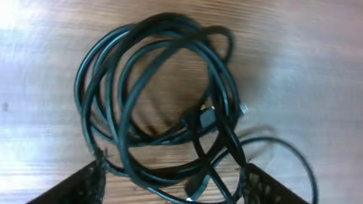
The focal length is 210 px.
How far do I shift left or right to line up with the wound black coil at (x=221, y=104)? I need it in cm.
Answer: right: 4.4 centimetres
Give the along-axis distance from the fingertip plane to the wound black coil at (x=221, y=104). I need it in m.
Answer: about 0.112 metres
